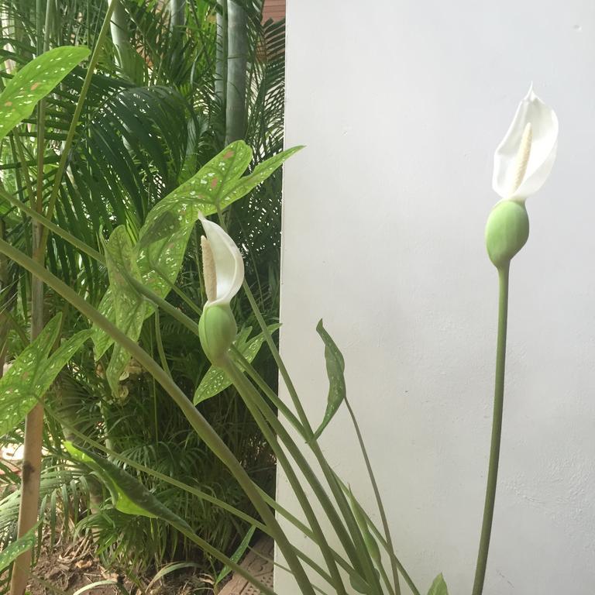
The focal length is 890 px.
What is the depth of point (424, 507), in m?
0.703
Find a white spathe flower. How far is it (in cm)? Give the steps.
Location: (526, 149)
Edges: (510, 199), (541, 101)
Size in pixels = sqrt((541 - 510)**2 + (199 - 101)**2) = 103 px
Physical size ~ 5.3 cm
Depth = focal length * physical size / size in pixels = 890 * 5.3 / 103 = 45.8 cm
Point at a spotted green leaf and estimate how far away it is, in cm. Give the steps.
Location: (184, 219)
Edges: (92, 337), (250, 149)
Size in pixels = sqrt((250 - 92)**2 + (337 - 149)**2) = 246 px
Physical size ~ 15.5 cm
Depth = focal length * physical size / size in pixels = 890 * 15.5 / 246 = 56.1 cm
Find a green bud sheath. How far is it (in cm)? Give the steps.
Location: (506, 232)
Edges: (497, 267), (514, 201)
Size in pixels = sqrt((514 - 497)**2 + (267 - 201)**2) = 68 px
Physical size ~ 3.4 cm
Depth = focal length * physical size / size in pixels = 890 * 3.4 / 68 = 44.5 cm
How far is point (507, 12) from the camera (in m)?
0.618
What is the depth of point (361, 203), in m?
0.684
